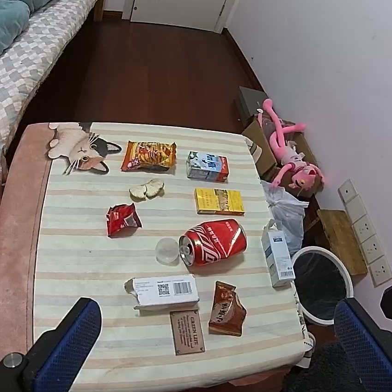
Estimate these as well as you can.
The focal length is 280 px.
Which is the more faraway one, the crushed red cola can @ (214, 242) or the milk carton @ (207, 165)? The milk carton.
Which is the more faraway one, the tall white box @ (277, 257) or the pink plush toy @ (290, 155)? The pink plush toy.
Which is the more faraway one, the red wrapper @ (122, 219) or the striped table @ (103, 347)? The red wrapper.
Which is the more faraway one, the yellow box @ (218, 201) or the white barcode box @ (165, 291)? The yellow box.
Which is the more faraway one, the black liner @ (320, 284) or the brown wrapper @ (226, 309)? The black liner.
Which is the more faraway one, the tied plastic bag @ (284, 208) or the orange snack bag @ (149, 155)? The tied plastic bag.
